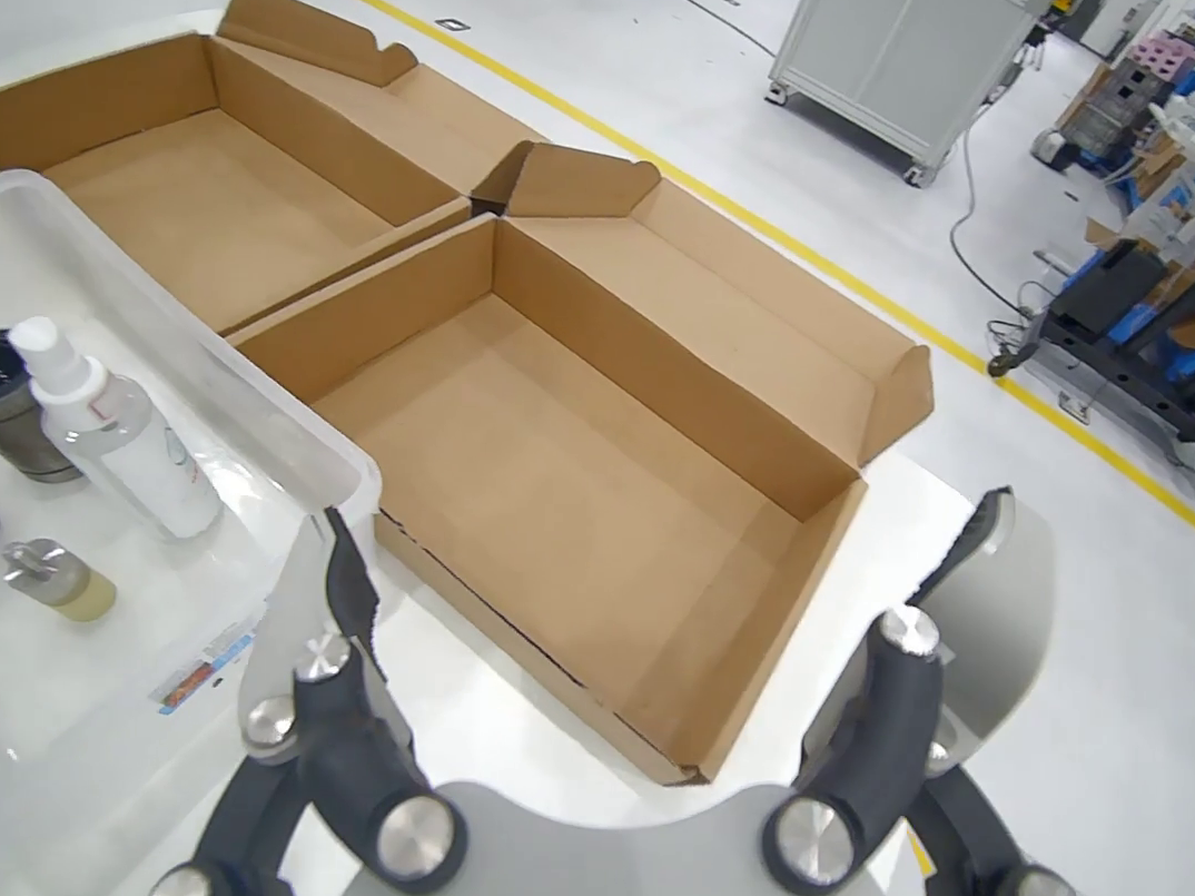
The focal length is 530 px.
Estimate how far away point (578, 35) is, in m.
2.395
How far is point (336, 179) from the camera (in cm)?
45.1
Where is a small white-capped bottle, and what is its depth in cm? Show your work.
Location: (101, 415)
Edges: (75, 463), (145, 393)
Span in pixels = sqrt((145 - 75)^2 + (463 - 393)^2) = 99 px
Actual span: about 4.1 cm
Depth = focal length * actual span / span in pixels = 530 * 4.1 / 99 = 21.9 cm
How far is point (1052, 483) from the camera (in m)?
1.462
